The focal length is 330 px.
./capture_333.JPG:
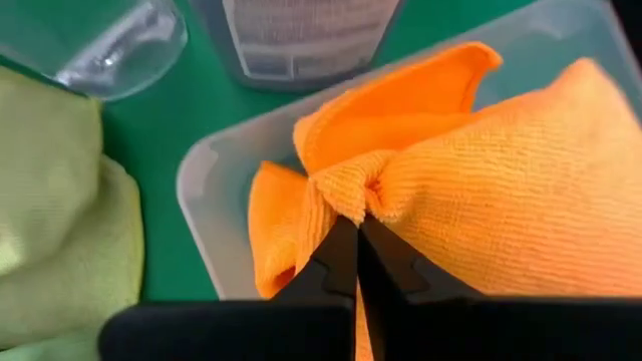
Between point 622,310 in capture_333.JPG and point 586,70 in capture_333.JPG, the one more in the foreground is point 622,310 in capture_333.JPG.
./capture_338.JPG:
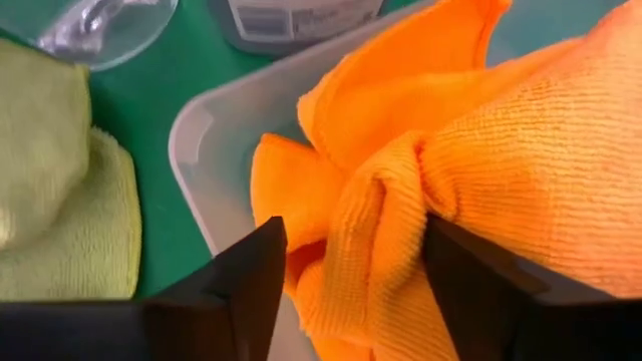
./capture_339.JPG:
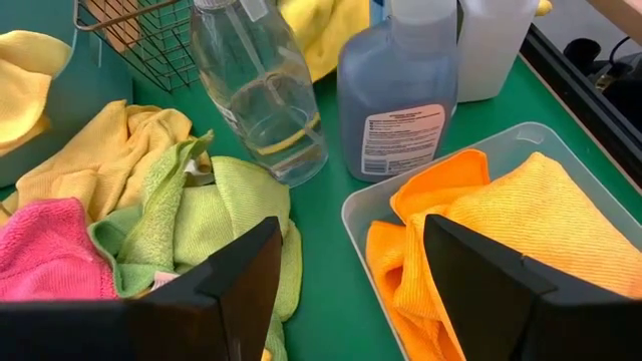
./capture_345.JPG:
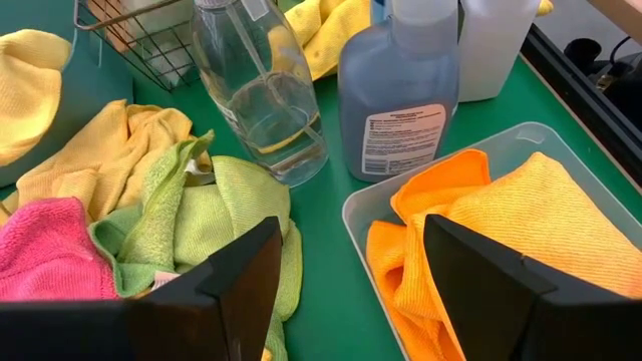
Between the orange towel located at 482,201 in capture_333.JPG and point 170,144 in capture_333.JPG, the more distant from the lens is point 170,144 in capture_333.JPG.
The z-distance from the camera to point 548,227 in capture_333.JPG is 10.8 centimeters.
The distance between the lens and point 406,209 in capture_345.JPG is 25.7 centimeters.
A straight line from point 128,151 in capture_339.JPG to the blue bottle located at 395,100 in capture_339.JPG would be 28.4 centimeters long.
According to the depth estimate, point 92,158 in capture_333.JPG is 15.3 centimeters from the camera.
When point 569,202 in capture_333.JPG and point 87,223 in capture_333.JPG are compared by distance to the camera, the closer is point 569,202 in capture_333.JPG.
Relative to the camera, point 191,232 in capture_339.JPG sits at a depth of 28.1 centimeters.
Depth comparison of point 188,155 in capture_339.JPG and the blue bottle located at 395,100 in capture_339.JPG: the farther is point 188,155 in capture_339.JPG.
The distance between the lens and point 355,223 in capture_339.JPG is 28.4 centimeters.
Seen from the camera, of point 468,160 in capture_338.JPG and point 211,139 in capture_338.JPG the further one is point 211,139 in capture_338.JPG.
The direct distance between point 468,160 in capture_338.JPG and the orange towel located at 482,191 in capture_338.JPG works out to 0.9 centimeters.
